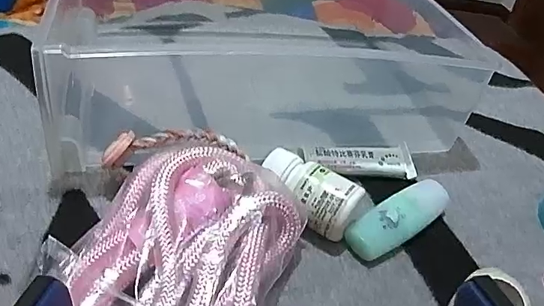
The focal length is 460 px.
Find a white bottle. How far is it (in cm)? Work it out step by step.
Location: (332, 201)
Endpoints: (273, 150), (352, 221)
Span in the image = √((352 − 273)² + (221 − 150)²) = 106 px
Actual span ≈ 5.1 cm
Distance from the camera = focal length × actual span / span in the image = 460 × 5.1 / 106 = 22.1 cm
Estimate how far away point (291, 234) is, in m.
0.191
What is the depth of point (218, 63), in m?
0.203
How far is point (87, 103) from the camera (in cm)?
19.7
